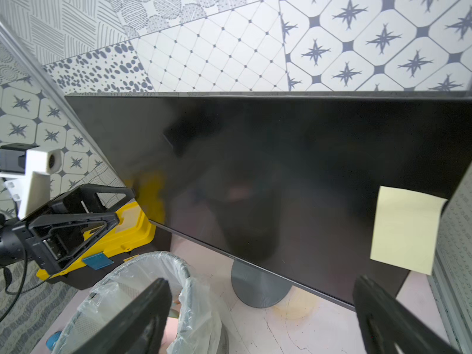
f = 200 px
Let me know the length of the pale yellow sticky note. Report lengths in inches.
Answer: 2.9
